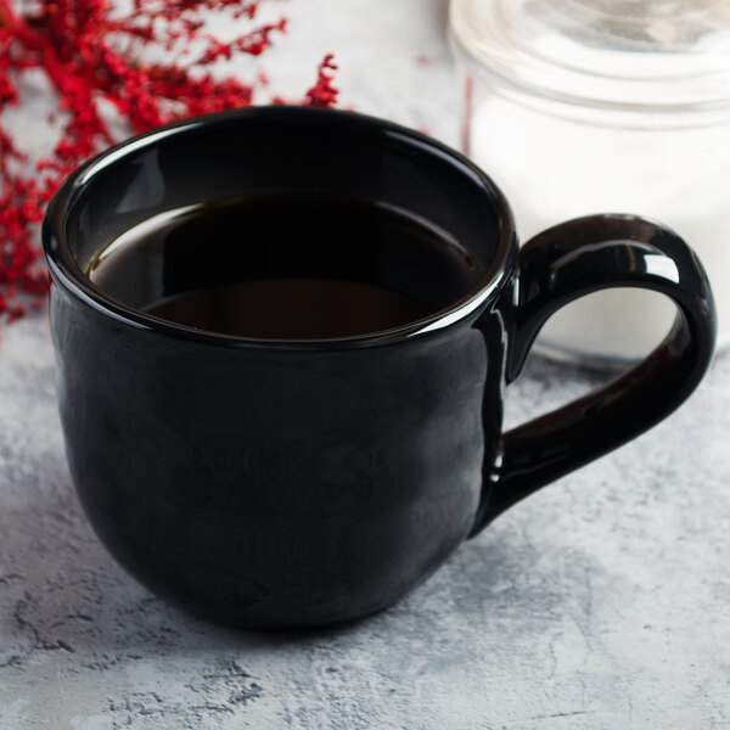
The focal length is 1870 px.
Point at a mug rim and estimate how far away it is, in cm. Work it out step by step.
Pixel: (180, 331)
Edges: (41, 232), (516, 243)
Size in the image = √((516 − 41)² + (243 − 232)²) = 475 px
Actual size ≈ 8.7 cm
Distance = focal length × actual size ÷ size in the image = 1870 × 8.7 ÷ 475 = 34.3 cm
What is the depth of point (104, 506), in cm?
36.2
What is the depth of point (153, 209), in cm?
38.8
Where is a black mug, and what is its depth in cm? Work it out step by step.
Pixel: (344, 409)
Edges: (62, 419), (714, 316)
Size in the image = √((714 − 62)² + (419 − 316)²) = 660 px
Actual size ≈ 12.5 cm
Distance = focal length × actual size ÷ size in the image = 1870 × 12.5 ÷ 660 = 35.4 cm
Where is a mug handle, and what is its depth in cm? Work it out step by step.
Pixel: (625, 394)
Edges: (472, 535), (655, 224)
Size in the image = √((655 − 472)² + (535 − 224)²) = 361 px
Actual size ≈ 7.1 cm
Distance = focal length × actual size ÷ size in the image = 1870 × 7.1 ÷ 361 = 36.8 cm
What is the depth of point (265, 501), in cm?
34.2
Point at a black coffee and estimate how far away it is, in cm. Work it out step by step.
Pixel: (285, 267)
Edges: (91, 267), (478, 270)
Size in the image = √((478 − 91)² + (270 − 267)²) = 387 px
Actual size ≈ 8.1 cm
Distance = focal length × actual size ÷ size in the image = 1870 × 8.1 ÷ 387 = 39.1 cm
